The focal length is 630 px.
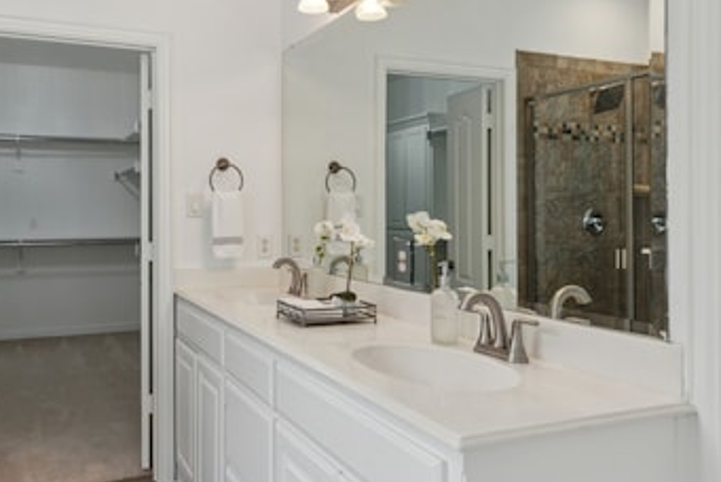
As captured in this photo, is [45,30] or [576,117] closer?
[576,117]

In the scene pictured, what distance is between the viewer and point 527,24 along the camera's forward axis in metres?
1.78

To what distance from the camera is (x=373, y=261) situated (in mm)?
2413

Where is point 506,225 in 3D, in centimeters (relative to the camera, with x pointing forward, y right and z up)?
(186, 39, 5)

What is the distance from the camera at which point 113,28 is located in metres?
2.56

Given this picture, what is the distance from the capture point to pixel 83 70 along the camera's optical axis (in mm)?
5204

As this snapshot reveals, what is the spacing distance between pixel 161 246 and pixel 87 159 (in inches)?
128

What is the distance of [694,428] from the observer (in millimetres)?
1345

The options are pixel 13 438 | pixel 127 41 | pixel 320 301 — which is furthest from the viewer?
pixel 13 438

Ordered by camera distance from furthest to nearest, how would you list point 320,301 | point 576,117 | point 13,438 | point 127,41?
point 13,438, point 127,41, point 320,301, point 576,117

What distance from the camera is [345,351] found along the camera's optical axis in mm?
1675

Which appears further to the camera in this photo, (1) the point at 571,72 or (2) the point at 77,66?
(2) the point at 77,66

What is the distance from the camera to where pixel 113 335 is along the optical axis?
5.60 m

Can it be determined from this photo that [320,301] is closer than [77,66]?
Yes

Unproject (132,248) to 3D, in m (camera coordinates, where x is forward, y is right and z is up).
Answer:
(5.73, -2.19, -0.07)

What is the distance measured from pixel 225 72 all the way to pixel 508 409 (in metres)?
2.12

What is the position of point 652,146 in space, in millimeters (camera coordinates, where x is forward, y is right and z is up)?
(1442, 602, 204)

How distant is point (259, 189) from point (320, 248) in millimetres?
660

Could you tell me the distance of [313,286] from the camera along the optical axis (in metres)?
2.64

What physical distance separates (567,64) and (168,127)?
5.58ft

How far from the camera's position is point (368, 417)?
133 centimetres

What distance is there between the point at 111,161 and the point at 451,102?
4.34 m

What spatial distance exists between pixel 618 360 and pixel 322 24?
1783mm
